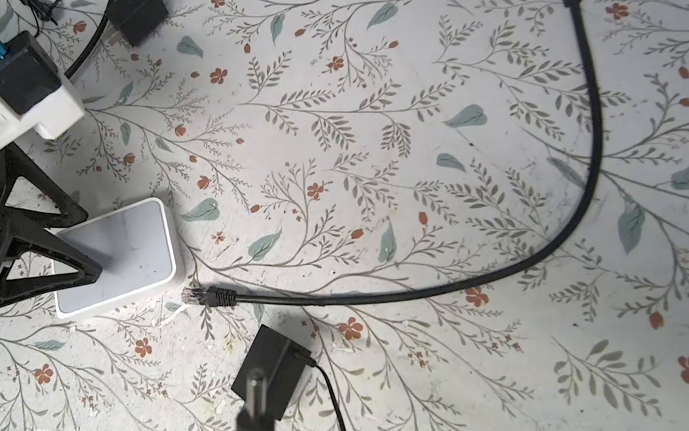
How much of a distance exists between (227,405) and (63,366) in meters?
0.14

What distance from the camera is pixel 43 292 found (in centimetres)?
24.2

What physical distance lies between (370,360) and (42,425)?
0.26 meters

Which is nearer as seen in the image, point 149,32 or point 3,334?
point 3,334

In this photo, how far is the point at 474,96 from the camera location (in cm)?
36.7

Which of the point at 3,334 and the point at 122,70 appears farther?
the point at 122,70

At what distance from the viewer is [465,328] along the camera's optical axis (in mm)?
308

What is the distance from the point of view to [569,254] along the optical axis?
32.7cm

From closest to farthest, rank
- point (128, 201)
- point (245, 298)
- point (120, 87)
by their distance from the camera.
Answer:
point (245, 298)
point (128, 201)
point (120, 87)

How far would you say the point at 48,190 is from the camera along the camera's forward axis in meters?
0.27

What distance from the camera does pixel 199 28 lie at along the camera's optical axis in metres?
0.39

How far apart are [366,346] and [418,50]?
239 millimetres

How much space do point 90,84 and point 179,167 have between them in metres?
0.14

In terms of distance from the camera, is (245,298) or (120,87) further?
(120,87)

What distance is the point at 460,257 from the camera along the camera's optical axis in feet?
1.06

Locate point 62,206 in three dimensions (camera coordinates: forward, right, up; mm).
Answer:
(285, -222, 7)

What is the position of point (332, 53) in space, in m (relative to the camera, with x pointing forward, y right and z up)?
(0.380, -0.015, 0.134)

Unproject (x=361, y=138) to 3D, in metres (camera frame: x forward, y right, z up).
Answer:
(0.354, 0.010, 0.059)

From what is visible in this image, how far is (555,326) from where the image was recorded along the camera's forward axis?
12.22 inches

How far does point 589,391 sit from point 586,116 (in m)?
0.19

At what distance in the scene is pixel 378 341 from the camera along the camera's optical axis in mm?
303

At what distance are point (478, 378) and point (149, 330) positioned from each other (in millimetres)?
243

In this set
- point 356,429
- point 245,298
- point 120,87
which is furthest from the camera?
point 120,87
